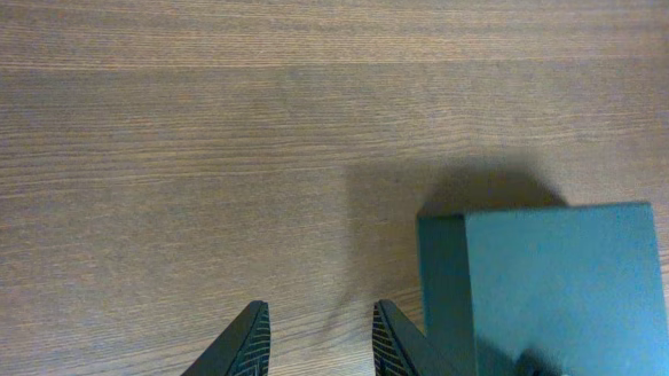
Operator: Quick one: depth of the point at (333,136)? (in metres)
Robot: 0.370 metres
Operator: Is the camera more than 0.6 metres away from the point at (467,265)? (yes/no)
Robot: No
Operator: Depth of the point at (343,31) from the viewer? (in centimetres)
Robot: 38.4 centimetres
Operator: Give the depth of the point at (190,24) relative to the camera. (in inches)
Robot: 13.6 inches
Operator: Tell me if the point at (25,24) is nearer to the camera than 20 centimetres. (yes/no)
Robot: No
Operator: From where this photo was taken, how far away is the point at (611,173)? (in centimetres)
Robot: 45.7 centimetres
